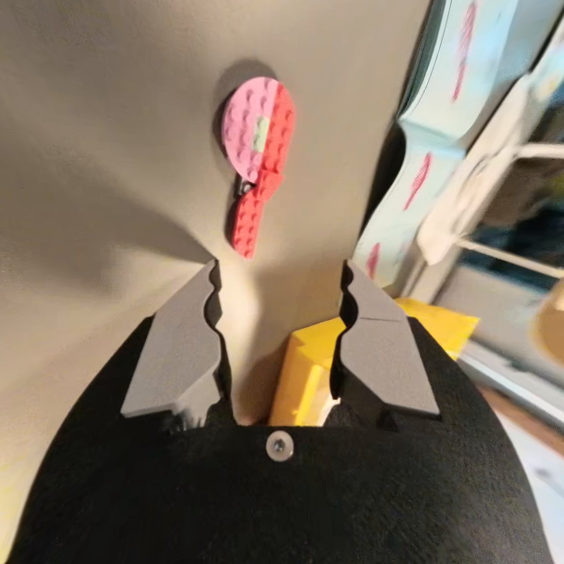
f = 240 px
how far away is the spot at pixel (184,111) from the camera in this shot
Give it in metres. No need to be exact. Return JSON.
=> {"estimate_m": 0.10}
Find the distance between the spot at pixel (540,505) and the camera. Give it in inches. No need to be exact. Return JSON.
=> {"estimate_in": 133}
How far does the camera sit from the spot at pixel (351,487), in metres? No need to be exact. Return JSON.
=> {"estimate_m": 0.04}
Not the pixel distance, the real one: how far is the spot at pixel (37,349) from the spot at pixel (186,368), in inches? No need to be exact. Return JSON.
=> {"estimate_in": 4}
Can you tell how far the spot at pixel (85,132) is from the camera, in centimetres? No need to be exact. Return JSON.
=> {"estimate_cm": 9}
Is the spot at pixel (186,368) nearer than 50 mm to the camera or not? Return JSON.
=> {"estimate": false}
